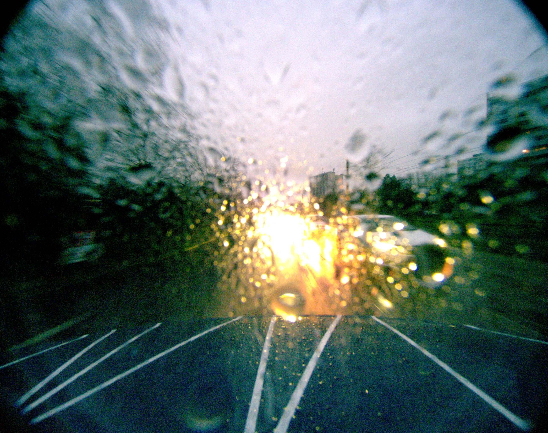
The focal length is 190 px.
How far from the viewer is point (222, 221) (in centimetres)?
3079

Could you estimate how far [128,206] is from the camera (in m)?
13.5

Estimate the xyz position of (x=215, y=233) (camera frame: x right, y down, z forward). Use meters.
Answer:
(-5.69, 1.41, 18.23)

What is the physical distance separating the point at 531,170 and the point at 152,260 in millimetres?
64171

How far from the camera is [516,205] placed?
3344 cm

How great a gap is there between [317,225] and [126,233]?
42.2 ft

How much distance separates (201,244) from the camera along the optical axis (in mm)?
11673

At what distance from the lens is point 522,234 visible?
1324 centimetres

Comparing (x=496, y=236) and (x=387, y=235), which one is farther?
(x=496, y=236)

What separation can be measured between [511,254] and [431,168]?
62.9 metres

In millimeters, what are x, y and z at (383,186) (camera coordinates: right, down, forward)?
(21346, -6278, 38019)

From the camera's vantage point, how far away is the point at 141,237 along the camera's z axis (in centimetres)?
1171

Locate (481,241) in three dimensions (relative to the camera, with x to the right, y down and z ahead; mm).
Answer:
(10550, 1150, 9837)

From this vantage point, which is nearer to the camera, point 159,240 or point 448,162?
point 159,240

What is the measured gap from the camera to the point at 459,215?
37155 mm

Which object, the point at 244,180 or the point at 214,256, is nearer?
the point at 214,256

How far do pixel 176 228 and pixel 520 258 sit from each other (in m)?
19.7

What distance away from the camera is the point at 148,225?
13661mm

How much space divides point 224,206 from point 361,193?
108 ft

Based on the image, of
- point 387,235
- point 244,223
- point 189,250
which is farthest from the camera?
point 244,223

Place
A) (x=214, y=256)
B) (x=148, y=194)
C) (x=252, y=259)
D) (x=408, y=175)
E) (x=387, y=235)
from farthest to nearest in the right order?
1. (x=408, y=175)
2. (x=148, y=194)
3. (x=214, y=256)
4. (x=252, y=259)
5. (x=387, y=235)

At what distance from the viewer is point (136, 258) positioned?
7.70m

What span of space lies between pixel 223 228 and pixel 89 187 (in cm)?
1303
